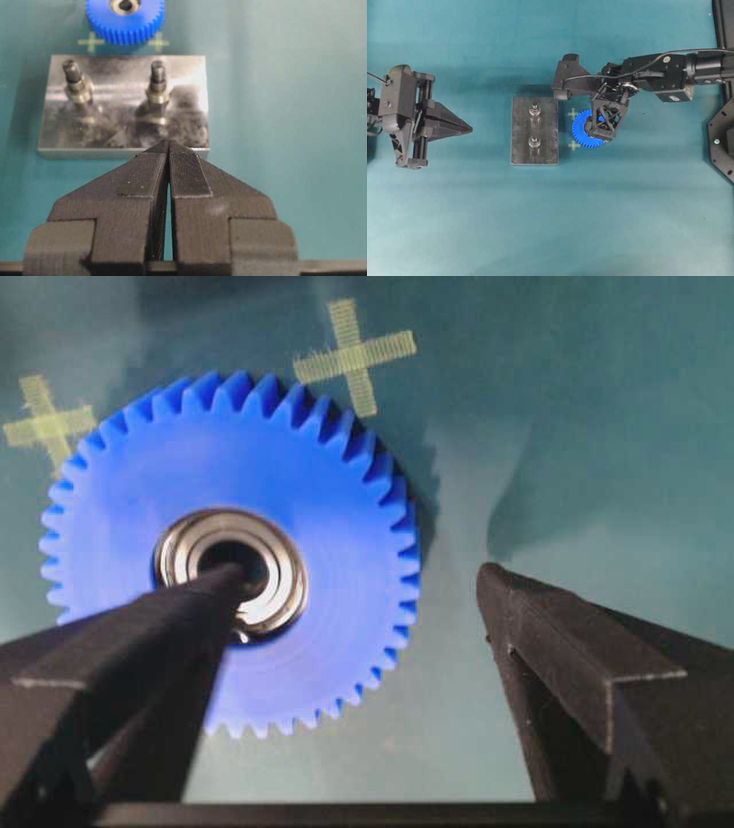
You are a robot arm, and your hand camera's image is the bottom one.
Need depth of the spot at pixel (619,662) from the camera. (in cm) Approx. 9.5 cm.
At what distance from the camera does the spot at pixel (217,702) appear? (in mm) Approx. 193 mm.
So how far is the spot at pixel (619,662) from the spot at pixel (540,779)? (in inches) Approx. 1.3 in.
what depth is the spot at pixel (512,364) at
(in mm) Approx. 172 mm.
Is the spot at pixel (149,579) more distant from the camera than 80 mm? Yes.
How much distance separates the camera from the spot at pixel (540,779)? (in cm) Approx. 11.9 cm.
